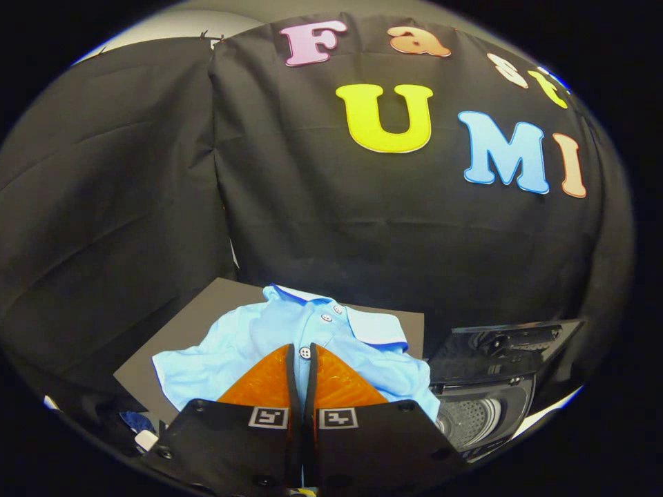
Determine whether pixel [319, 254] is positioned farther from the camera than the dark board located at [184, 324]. Yes
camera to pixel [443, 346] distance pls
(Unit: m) 0.296 m
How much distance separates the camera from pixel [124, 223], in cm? 48.8 cm
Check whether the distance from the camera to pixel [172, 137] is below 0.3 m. No
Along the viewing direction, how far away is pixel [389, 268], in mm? 871 mm
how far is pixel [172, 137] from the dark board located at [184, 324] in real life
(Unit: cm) 73.3 cm
